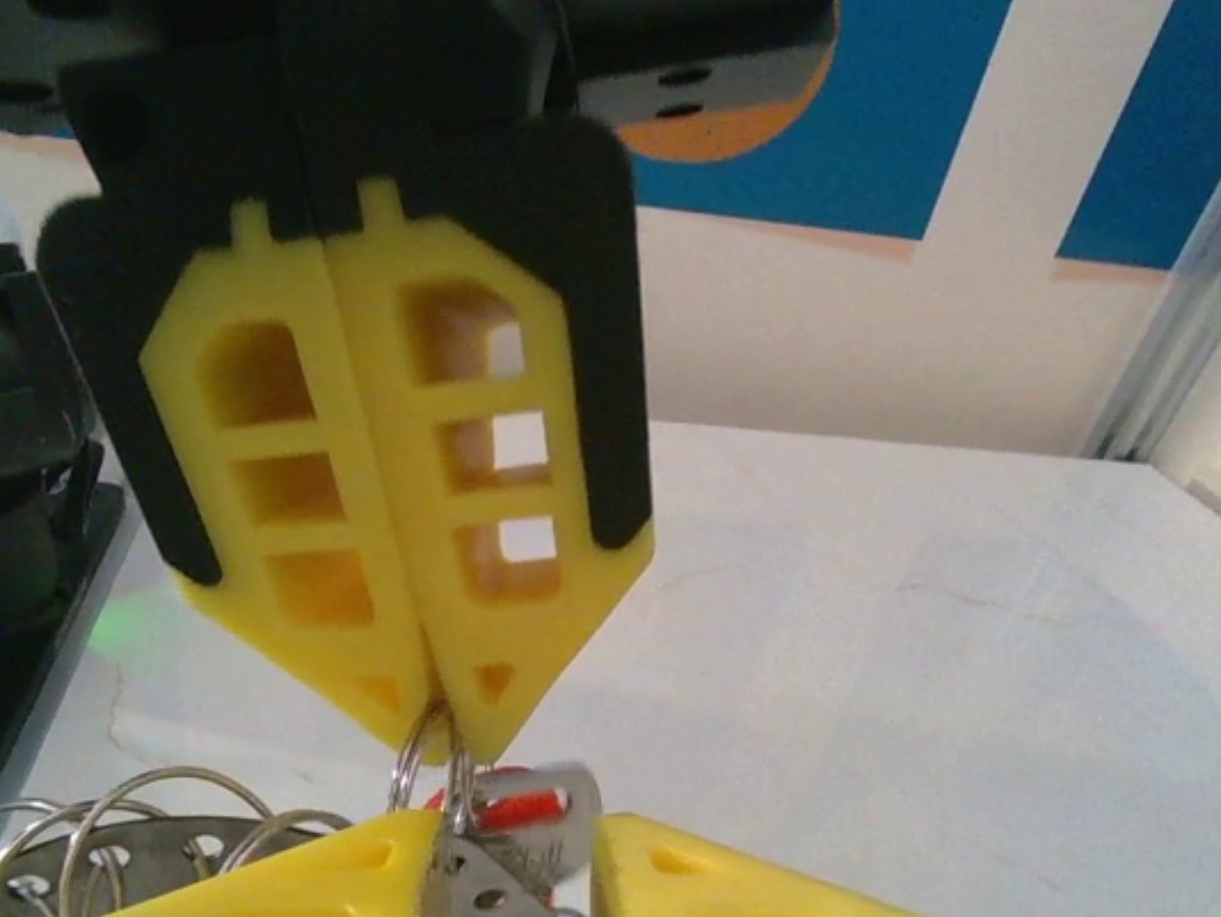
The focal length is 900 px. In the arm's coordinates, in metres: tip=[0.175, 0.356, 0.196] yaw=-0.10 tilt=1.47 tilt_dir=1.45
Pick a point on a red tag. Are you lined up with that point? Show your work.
Red tag: at (517, 794)
Where the gripper would land, going straight down: below the picture
Offset right in the picture: about 0.001 m
Offset up in the picture: about 0.015 m
Picture right, in the arm's axes = (cos(yaw), sin(yaw)) = (cos(-0.10), sin(-0.10)) = (0.995, -0.100)
Picture up, in the arm's axes = (-sin(yaw), cos(yaw)) = (0.100, 0.995)
Move = offset right * picture right + offset up * picture up = 0.001 * (0.995, -0.100) + 0.015 * (0.100, 0.995) = (0.002, 0.015) m
New position = tip + move = (0.175, 0.356) + (0.002, 0.015) = (0.177, 0.371) m
Distance to move = sqrt(0.002^2 + 0.015^2) = 0.015 m
Lined up (within 0.02 m)? 0.015 < 0.02, so yes
